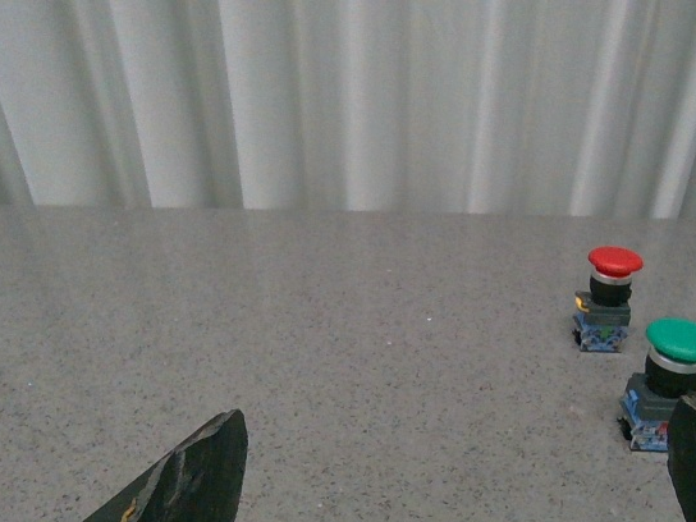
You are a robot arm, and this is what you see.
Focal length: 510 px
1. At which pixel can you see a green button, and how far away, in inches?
<667, 376>, 11.2 inches
